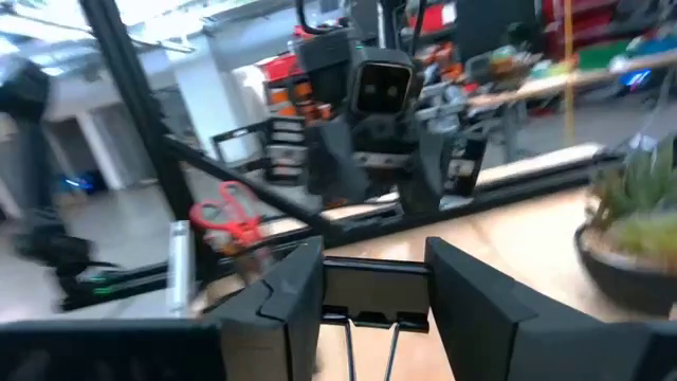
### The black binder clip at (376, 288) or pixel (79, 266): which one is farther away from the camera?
Pixel (79, 266)

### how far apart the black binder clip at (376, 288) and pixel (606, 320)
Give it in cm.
29.7 centimeters

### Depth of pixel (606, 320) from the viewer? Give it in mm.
286 millimeters

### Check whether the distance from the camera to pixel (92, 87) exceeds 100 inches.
Yes

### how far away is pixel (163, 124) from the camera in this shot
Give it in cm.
49.3 centimeters

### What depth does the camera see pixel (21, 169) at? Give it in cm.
55.0 centimeters

